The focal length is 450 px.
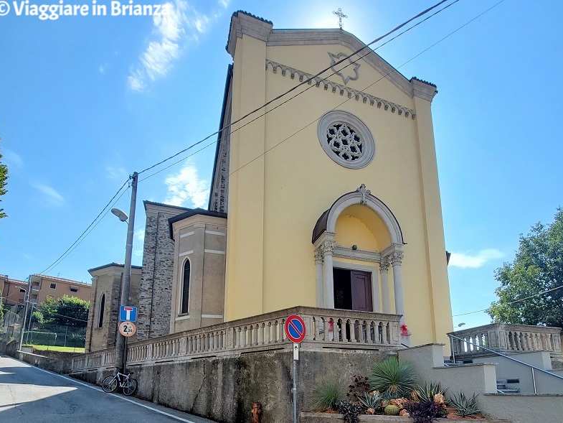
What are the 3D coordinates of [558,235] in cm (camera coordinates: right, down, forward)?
(1653, 141, 2715)

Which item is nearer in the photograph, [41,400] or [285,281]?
[41,400]

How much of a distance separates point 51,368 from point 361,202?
59.8ft

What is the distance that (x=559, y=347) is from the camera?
41.7 ft

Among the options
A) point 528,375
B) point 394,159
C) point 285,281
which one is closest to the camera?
point 528,375

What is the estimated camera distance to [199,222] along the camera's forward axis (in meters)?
15.7

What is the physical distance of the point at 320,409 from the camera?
8.18 meters

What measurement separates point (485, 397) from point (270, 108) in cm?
1125

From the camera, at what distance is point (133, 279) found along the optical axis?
84.2 ft

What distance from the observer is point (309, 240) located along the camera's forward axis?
14.9 metres

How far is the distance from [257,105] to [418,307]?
8944mm

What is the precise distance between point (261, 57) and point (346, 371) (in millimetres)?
11368

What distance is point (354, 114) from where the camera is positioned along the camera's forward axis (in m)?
17.6

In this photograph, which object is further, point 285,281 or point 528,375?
point 285,281

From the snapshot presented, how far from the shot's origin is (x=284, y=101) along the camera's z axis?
16.2 metres

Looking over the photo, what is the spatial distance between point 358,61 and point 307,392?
46.0ft

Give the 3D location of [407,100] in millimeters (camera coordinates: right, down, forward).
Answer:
(5341, -4701, 19347)

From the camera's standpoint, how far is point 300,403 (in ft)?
27.2

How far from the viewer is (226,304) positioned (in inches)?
512

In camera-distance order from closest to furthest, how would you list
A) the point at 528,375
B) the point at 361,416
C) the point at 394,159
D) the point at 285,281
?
the point at 361,416 → the point at 528,375 → the point at 285,281 → the point at 394,159

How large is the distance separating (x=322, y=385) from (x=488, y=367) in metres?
2.94

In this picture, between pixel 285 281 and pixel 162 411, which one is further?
pixel 285 281

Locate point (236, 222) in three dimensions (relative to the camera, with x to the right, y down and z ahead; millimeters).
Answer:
(-1381, 328, 13905)
